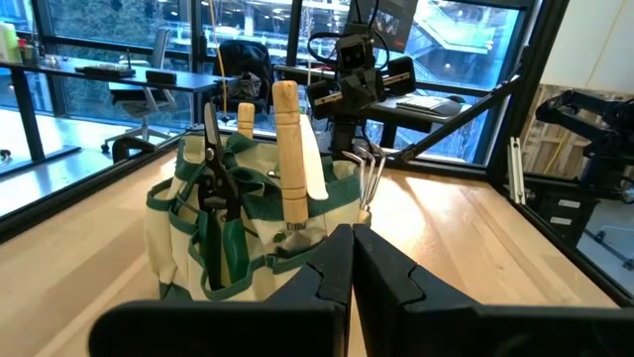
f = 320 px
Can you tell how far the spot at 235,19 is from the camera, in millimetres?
I'd say 3278 millimetres.
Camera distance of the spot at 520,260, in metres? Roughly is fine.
Estimated at 0.45 metres.
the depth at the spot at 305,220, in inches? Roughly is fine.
It's roughly 8 inches from the lens.
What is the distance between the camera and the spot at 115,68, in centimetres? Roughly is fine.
It's 200 centimetres away.
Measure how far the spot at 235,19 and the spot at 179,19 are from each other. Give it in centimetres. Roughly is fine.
Just about 59 centimetres.
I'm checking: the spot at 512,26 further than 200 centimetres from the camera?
yes
